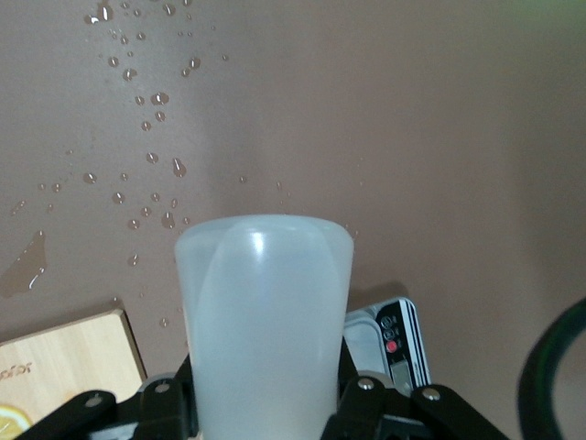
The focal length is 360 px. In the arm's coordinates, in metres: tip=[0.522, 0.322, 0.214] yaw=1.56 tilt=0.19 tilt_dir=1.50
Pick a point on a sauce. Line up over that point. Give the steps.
Sauce: pixel (265, 320)
Spot straight below the gripper: (271, 350)
Error right in the picture ~ -0.008 m
Error up in the picture ~ 0.035 m
Picture right, in the arm's axes = (cos(yaw), sin(yaw)) = (cos(1.56), sin(1.56)) = (0.011, 1.000)
Picture up, in the arm's axes = (-sin(yaw), cos(yaw)) = (-1.000, 0.011)
Move = error right * picture right + error up * picture up = -0.008 * (0.011, 1.000) + 0.035 * (-1.000, 0.011) = (-0.035, -0.008) m
Target = tip + move = (0.522, 0.322) + (-0.035, -0.008) = (0.487, 0.314) m
Distance to move = sqrt((-0.035)**2 + (-0.008)**2) = 0.036 m
Already lined up (within 0.02 m)? 0.036 >= 0.02, so no
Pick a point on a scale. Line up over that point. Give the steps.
Scale: pixel (390, 348)
Spot straight below the gripper: (271, 350)
Error right in the picture ~ 0.157 m
Error up in the picture ~ -0.112 m
Picture right, in the arm's axes = (cos(yaw), sin(yaw)) = (cos(1.56), sin(1.56)) = (0.011, 1.000)
Picture up, in the arm's axes = (-sin(yaw), cos(yaw)) = (-1.000, 0.011)
Move = error right * picture right + error up * picture up = 0.157 * (0.011, 1.000) + (-0.112) * (-1.000, 0.011) = (0.114, 0.156) m
Target = tip + move = (0.522, 0.322) + (0.114, 0.156) = (0.636, 0.478) m
Distance to move = sqrt(0.114**2 + 0.156**2) = 0.193 m
Already lined up (within 0.02 m)? 0.193 >= 0.02, so no
